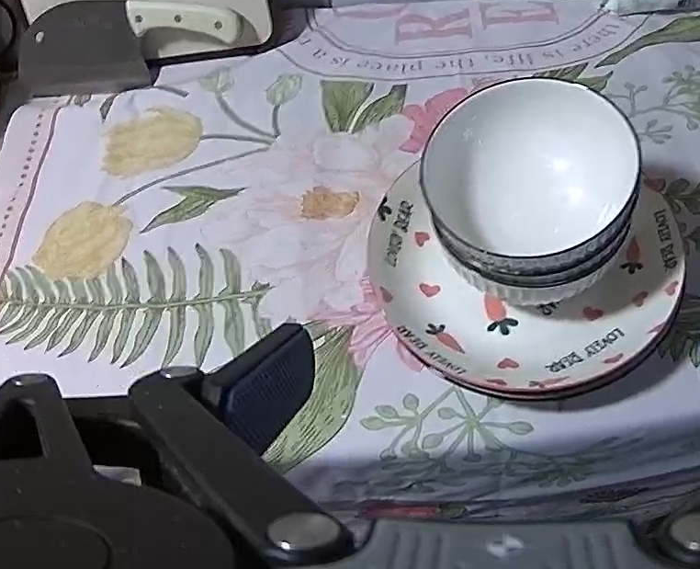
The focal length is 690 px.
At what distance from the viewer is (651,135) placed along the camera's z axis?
0.510 m

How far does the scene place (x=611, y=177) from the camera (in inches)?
13.71

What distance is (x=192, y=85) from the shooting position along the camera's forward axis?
618 mm

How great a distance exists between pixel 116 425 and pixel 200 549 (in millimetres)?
42

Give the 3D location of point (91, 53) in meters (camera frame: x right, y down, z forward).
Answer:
(-0.267, -0.215, 0.624)

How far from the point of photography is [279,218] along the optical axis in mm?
527

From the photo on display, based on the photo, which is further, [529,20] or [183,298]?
[529,20]

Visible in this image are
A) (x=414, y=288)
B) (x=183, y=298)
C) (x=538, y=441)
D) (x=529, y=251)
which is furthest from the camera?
(x=183, y=298)

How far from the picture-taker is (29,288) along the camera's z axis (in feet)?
1.744

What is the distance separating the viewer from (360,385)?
44.3 centimetres

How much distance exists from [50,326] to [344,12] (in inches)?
16.23

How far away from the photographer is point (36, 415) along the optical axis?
9.2 cm

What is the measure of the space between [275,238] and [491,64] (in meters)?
0.254

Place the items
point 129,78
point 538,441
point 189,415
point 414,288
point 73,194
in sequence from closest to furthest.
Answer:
point 189,415 < point 538,441 < point 414,288 < point 73,194 < point 129,78

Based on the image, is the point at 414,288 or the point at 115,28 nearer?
the point at 414,288

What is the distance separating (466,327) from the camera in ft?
1.386

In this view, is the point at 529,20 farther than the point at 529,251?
Yes

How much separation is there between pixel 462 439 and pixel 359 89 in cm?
32.7

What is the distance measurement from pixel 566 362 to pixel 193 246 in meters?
0.293

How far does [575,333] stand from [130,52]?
1.593 feet

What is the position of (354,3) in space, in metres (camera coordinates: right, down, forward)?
(-0.003, -0.285, 0.663)

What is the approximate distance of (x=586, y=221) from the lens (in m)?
0.356

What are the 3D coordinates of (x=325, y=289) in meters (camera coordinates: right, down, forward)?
(-0.017, 0.003, 0.486)
